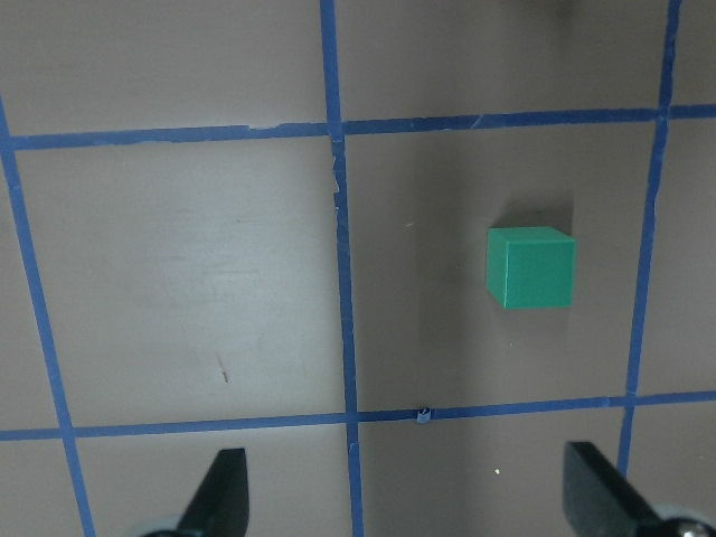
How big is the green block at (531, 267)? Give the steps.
Real size ~ 6.3 cm
Opposite edges: (487, 267), (574, 267)
Size in the image = 574 - 487 = 87 px
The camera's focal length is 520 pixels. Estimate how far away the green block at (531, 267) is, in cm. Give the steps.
Distance = focal length * real size / size in the image = 520 * 6.3 / 87 = 37.7 cm
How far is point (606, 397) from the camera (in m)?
0.449
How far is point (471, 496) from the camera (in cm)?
47.3
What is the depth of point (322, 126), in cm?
37.9
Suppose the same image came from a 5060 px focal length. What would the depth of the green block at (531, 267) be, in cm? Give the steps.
Distance = focal length * real size / size in the image = 5060 * 6.3 / 87 = 366.4 cm
